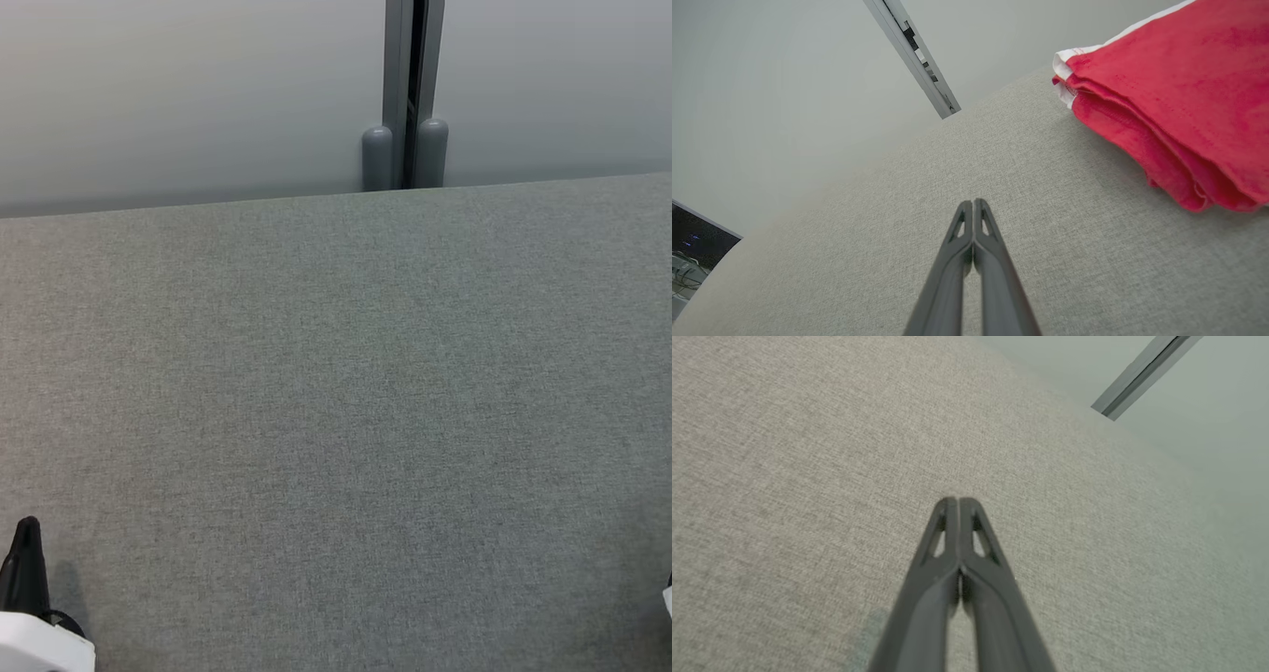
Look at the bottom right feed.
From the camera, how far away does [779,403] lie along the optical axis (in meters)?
0.18

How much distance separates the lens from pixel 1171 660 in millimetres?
211

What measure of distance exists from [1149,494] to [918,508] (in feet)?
0.76

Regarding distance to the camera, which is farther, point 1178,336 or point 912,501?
point 1178,336

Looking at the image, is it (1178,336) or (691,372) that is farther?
(1178,336)

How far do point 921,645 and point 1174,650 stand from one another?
0.21 metres

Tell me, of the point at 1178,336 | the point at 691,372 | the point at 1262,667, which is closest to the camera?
the point at 691,372

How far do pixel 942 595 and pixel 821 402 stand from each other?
6.34 inches

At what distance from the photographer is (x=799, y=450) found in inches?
6.79

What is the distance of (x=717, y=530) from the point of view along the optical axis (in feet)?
0.45

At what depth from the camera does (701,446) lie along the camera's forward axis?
0.494 ft

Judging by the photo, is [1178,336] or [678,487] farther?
[1178,336]

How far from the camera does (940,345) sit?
31.4cm

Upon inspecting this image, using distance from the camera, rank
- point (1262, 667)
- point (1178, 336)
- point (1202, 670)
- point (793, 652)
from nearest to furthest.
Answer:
1. point (793, 652)
2. point (1202, 670)
3. point (1262, 667)
4. point (1178, 336)

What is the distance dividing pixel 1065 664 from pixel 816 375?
0.20m

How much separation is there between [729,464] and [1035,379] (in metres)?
0.31

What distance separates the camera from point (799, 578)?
0.14 m

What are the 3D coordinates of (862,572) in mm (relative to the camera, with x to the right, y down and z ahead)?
(-45, 28, 154)

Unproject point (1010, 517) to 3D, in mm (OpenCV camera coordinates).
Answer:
(23, 8, 214)

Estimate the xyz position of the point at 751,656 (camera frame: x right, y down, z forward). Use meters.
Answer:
(-0.072, 0.050, 0.121)

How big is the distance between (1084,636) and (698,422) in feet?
0.68

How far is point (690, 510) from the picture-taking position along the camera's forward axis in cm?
13.5

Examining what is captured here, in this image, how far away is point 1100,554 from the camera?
235mm
